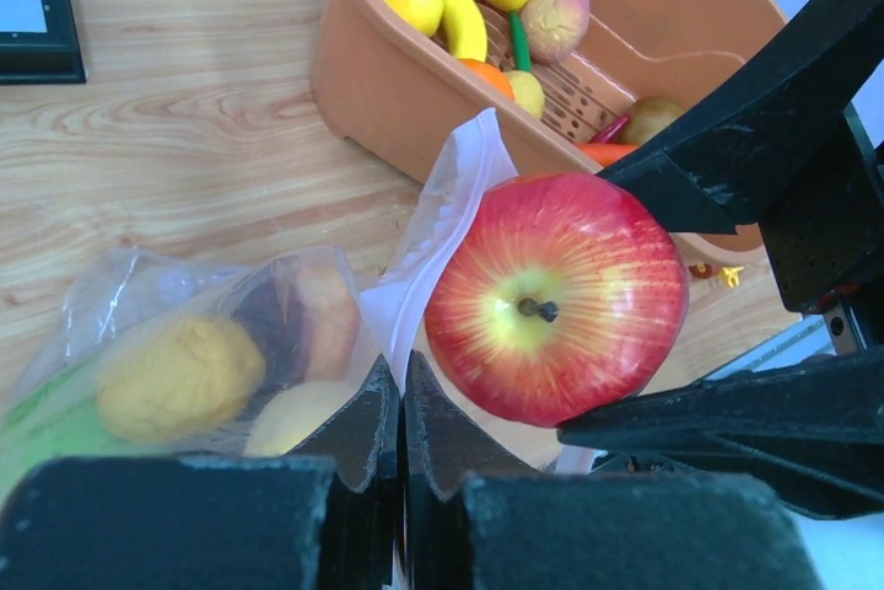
Input: Which direction on screen, down or up, brings the green fruit at pixel (37, 412) to the red apple?
Output: Up.
Input: Compared to the red apple, is the green fruit at pixel (37, 412) more to the left or to the right in this photo?
Output: Left.
Input: In the wrist camera image, does the yellow fruit at pixel (178, 375) need to be moved right or left to be at the red apple?
Output: Right.
Input: is a 4 cm opening between the fingers too small for the red apple?
Output: Yep.
Input: Benchmarked against the red apple, is the yellow fruit at pixel (178, 375) farther or closer from the viewer's standpoint?
Output: Farther.
Input: which direction in depth does the red apple travel to get to the green fruit at pixel (37, 412): farther from the camera or closer to it?
Output: Farther.
